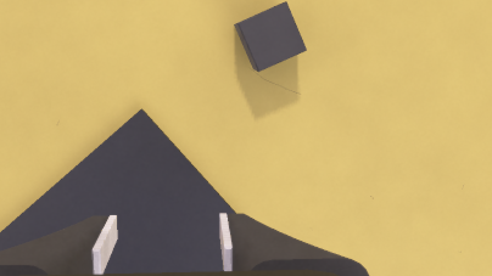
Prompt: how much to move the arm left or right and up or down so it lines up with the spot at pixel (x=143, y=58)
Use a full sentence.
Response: In the wrist camera view, aligning the jaws with the spot at pixel (x=143, y=58) takes a move of 1.6 centimetres left and 5.2 centimetres up.

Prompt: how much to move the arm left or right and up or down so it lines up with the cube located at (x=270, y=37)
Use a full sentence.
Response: In the wrist camera view, aligning the jaws with the cube located at (x=270, y=37) takes a move of 4.0 centimetres right and 6.1 centimetres up.

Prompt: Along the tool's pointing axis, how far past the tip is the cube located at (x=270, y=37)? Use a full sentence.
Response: Moving straight along its axis, the tool tip reaches the level of the cube located at (x=270, y=37) after 5.4 centimetres.

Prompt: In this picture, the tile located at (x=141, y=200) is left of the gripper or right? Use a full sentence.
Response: With respect to the fingers, the tile located at (x=141, y=200) is located on the left.

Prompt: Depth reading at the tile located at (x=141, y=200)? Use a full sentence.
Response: The tile located at (x=141, y=200) lies at roughly 23.5 centimetres from the camera.

